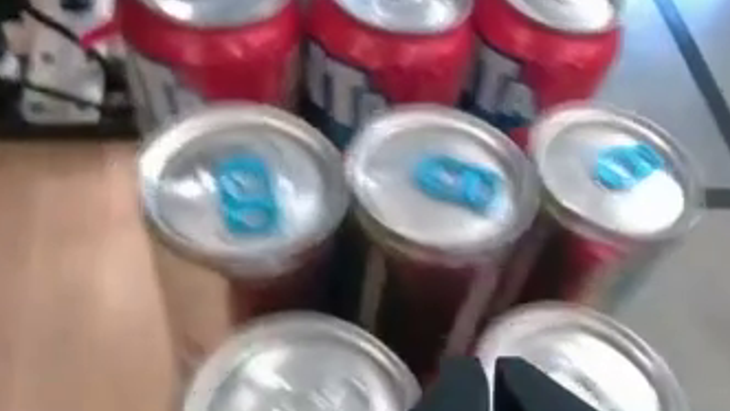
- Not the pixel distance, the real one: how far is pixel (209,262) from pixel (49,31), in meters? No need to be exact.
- 0.47 m.
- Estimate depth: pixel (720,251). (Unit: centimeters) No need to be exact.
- 164 cm.
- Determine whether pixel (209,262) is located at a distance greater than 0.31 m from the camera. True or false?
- False.
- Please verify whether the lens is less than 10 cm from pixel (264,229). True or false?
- False.
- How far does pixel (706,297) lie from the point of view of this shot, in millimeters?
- 1545 mm.
